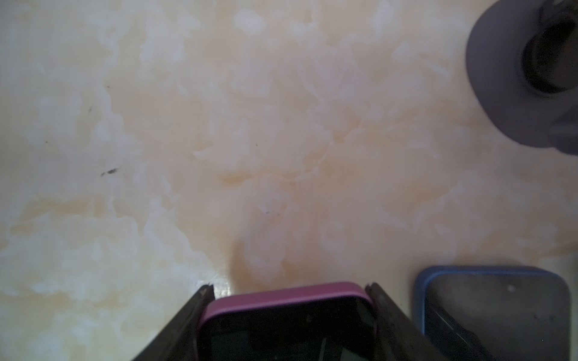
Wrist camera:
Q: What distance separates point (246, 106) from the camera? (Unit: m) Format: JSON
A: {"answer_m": 0.116}
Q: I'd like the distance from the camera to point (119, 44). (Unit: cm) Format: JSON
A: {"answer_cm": 11.9}
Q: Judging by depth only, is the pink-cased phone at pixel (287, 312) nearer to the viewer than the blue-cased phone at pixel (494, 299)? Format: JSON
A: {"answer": true}
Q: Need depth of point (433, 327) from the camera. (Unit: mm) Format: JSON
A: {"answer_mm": 101}
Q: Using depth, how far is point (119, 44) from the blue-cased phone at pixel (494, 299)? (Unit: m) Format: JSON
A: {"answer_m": 0.242}
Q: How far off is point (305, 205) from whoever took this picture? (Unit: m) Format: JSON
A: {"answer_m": 0.114}
